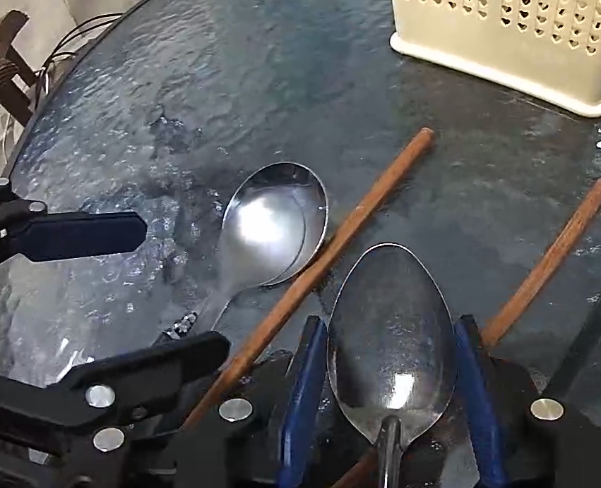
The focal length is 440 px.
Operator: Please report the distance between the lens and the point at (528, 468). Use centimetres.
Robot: 6.2
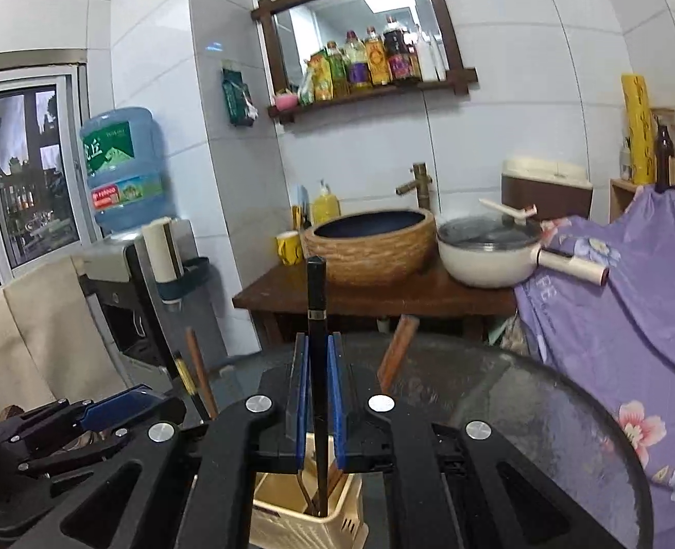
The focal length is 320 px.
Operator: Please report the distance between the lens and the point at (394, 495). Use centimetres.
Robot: 5.4
